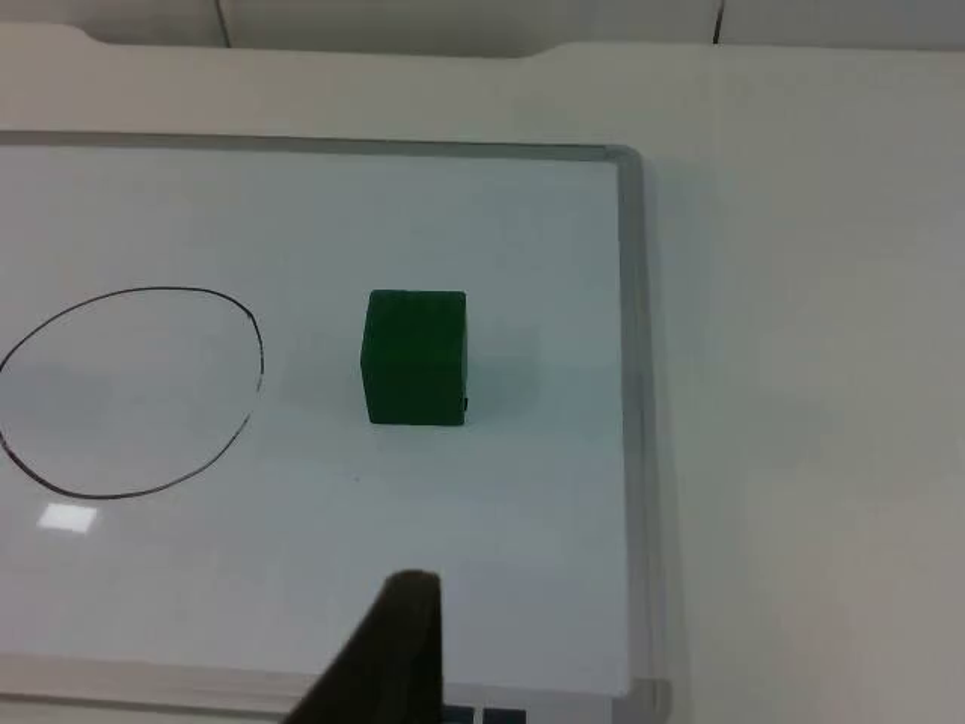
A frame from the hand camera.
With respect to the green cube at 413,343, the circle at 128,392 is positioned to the left in the frame.
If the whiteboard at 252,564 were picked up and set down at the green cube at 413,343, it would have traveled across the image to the right.
